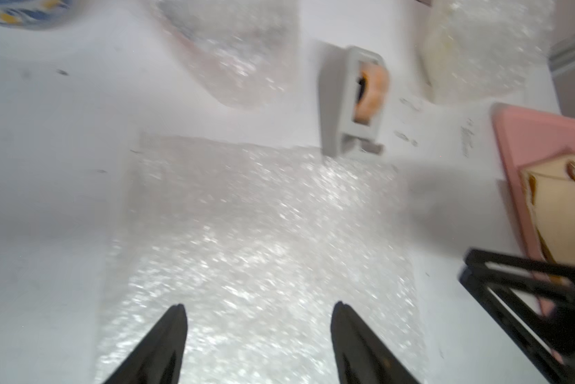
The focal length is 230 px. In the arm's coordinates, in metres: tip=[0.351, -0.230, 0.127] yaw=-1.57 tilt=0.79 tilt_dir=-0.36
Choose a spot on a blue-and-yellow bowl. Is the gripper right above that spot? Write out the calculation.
Blue-and-yellow bowl: at (13, 4)
Where the gripper would land: (214, 281)
Error right in the image ≈ -0.162 m
Error up in the image ≈ 0.190 m
Image right, in the arm's axes = (cos(yaw), sin(yaw)) = (cos(-1.57), sin(-1.57)) = (0.001, -1.000)
Image up, in the arm's axes = (-sin(yaw), cos(yaw)) = (1.000, 0.001)
Move = error right × image right + error up × image up = -0.162 × (0.001, -1.000) + 0.190 × (1.000, 0.001) = (0.190, 0.162) m
Goal = tip + move = (0.351, -0.230) + (0.190, 0.162) = (0.541, -0.068) m
Length of the move = √(0.190² + 0.162²) = 0.250 m
Lined up (within 0.02 m)? 0.250 ≥ 0.02, so no
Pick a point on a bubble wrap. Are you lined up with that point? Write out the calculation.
Bubble wrap: at (260, 234)
Where the gripper would land: (214, 281)
Error right in the image ≈ 0.041 m
Error up in the image ≈ 0.038 m
Image right, in the arm's axes = (cos(yaw), sin(yaw)) = (cos(-1.57), sin(-1.57)) = (0.001, -1.000)
Image up, in the arm's axes = (-sin(yaw), cos(yaw)) = (1.000, 0.001)
Move = error right × image right + error up × image up = 0.041 × (0.001, -1.000) + 0.038 × (1.000, 0.001) = (0.038, -0.041) m
Goal = tip + move = (0.351, -0.230) + (0.038, -0.041) = (0.389, -0.271) m
Length of the move = √(0.038² + (-0.041)²) = 0.056 m
Lined up (within 0.02 m)? 0.056 ≥ 0.02, so no
